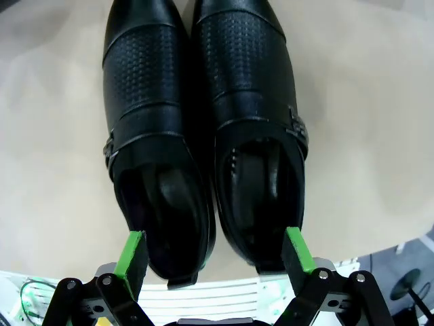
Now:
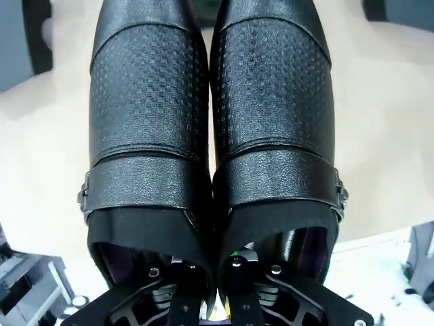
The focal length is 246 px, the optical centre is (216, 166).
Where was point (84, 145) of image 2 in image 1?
out of view
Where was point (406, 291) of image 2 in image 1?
out of view
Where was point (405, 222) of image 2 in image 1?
[340, 253]
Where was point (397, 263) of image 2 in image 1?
hidden
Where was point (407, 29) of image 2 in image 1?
out of view
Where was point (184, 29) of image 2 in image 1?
moved
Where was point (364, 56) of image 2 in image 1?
out of view
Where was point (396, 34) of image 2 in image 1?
out of view
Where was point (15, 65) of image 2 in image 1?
out of view
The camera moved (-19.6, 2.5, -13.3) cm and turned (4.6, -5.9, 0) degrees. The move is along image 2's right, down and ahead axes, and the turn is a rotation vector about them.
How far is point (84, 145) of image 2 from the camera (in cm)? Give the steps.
Match in image 1: out of view, so can't triangulate
Depth ≈ 40.4 cm
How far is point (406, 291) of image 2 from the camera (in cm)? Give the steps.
Match in image 1: out of view, so can't triangulate
Depth ≈ 40.0 cm
